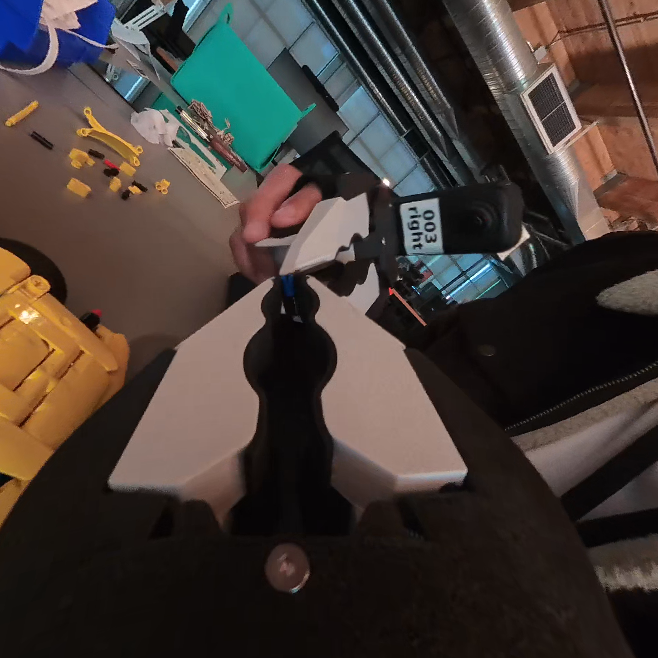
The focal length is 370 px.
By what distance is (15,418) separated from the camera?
0.318ft

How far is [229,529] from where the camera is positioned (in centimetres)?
16.9

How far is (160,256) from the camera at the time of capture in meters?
0.317

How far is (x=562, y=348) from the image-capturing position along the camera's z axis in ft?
1.084

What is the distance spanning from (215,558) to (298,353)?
31.8 centimetres

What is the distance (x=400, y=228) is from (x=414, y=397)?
22.3 centimetres

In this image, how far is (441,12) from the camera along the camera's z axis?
4.194m

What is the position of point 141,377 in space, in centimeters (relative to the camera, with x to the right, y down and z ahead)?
(-4.5, 1.1, 8.3)

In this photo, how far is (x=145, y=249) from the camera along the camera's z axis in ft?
1.003

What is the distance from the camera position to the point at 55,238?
221 mm

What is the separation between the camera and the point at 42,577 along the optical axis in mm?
50

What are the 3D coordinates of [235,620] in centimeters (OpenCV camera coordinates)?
(-1.2, 3.6, 4.6)

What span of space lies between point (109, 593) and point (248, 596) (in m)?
0.018

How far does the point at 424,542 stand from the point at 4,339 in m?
0.129

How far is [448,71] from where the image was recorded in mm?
4808

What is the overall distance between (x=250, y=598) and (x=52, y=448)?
9.2 centimetres

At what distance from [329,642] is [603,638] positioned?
36 mm

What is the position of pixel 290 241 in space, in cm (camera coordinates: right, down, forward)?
(-2.2, -4.6, 18.6)
